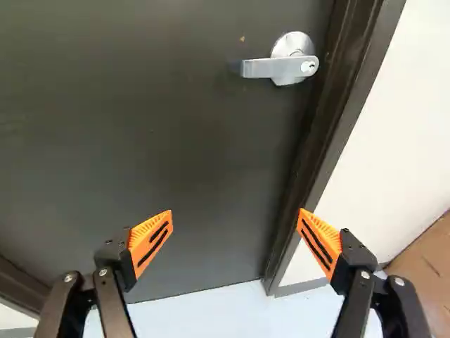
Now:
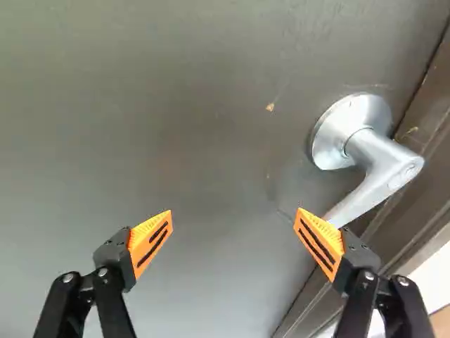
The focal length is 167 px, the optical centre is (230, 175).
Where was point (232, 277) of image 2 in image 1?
[226, 181]
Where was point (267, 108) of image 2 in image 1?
[240, 39]
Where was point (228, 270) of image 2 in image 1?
[223, 173]
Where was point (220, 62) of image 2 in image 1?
[214, 11]
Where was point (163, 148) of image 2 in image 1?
[184, 62]
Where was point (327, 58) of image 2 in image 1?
[269, 10]
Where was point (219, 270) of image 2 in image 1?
[217, 172]
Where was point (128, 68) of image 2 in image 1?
[169, 14]
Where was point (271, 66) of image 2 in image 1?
[240, 14]
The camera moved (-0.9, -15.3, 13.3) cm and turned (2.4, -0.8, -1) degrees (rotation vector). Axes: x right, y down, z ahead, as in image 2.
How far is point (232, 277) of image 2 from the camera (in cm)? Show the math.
Match in image 1: (226, 181)
Lens distortion: small
Without the rotation = (226, 181) rotated by (-2.4, 0.8, 1) degrees = (228, 188)
Disparity in y = 188 - 277 = -89 px
Pixels from centre = 188 - 175 = 13 px
Depth = (focal length * move down - pixels from centre * move ahead) / disparity = (167 * (-15.3) - 13 * 13.3) / (-89) = (-2555.1 - 172.9) / (-89) = -2728 / (-89) = 30.7 cm
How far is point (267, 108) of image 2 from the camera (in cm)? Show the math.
Match in image 1: (240, 39)
Lens distortion: small
Without the rotation = (240, 39) rotated by (-2.4, 0.8, 1) degrees = (244, 50)
Disparity in y = 50 - 108 = -58 px
Pixels from centre = 50 - 175 = -125 px
Depth = (focal length * move down - pixels from centre * move ahead) / disparity = (167 * (-15.3) - (-125) * 13.3) / (-58) = (-2555.1 - (-1662.5)) / (-58) = -892.6 / (-58) = 15.4 cm
